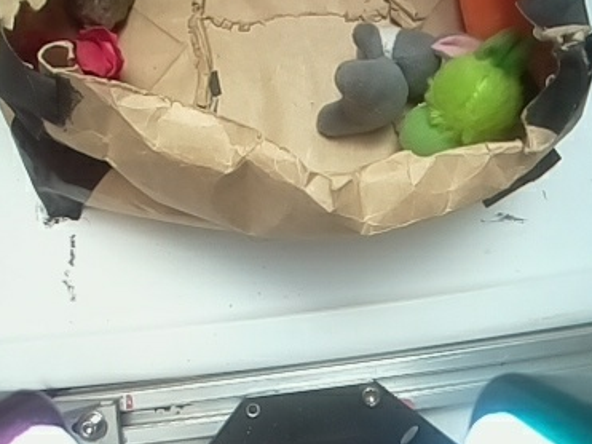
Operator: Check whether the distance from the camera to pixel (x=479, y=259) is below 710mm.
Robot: yes
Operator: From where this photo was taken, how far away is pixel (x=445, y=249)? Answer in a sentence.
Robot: The estimated depth of pixel (x=445, y=249) from the camera is 287mm.
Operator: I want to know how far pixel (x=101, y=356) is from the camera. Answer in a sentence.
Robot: Relative to the camera, pixel (x=101, y=356) sits at a depth of 273mm.
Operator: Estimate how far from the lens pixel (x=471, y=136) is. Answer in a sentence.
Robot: Pixel (x=471, y=136) appears at a camera distance of 245mm.
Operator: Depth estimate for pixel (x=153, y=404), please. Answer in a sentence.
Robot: The depth of pixel (x=153, y=404) is 272mm.
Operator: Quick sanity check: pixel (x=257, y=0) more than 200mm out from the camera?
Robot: yes
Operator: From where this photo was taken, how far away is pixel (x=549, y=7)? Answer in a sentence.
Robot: The estimated depth of pixel (x=549, y=7) from the camera is 197mm.
